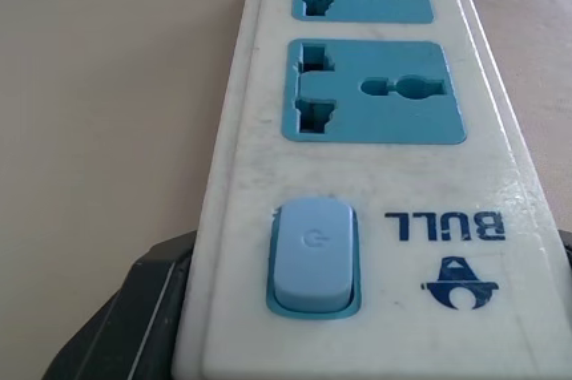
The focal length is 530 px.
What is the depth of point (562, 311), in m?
0.071
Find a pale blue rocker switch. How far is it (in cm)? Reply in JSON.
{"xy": [314, 255], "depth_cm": 7.3}
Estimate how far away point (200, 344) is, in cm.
6.8
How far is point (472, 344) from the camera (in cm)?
6.8
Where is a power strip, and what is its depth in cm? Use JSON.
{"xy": [383, 178], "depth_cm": 8.7}
